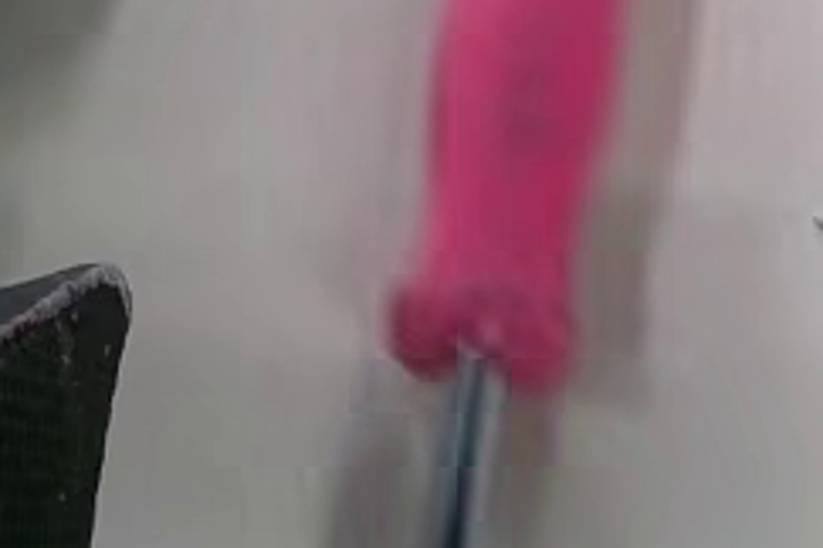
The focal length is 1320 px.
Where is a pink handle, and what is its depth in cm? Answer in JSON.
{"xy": [530, 45], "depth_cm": 13.0}
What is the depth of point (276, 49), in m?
0.15
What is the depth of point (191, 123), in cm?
14.2
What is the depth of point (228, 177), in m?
0.14
